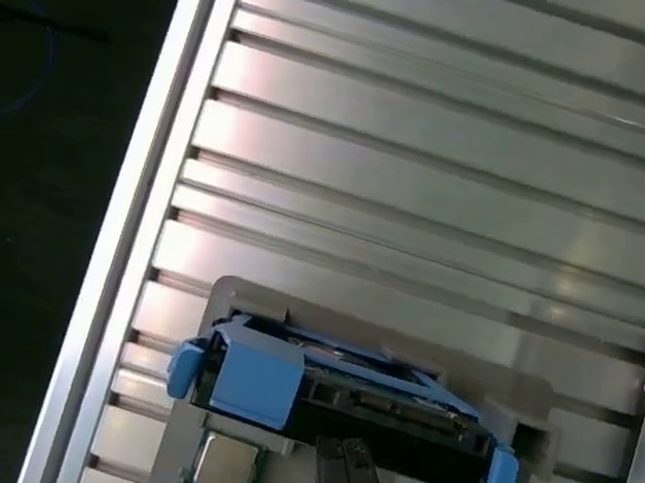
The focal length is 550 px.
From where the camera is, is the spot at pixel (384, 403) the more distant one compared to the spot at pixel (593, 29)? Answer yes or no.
No.

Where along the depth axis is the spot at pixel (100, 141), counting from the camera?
44.1 in.

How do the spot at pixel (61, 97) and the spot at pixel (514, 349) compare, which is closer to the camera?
The spot at pixel (514, 349).

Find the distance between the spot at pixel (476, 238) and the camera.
13.6 in.

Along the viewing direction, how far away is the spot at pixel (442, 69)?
13.7 in.

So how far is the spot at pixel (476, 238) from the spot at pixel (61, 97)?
41.6 in.

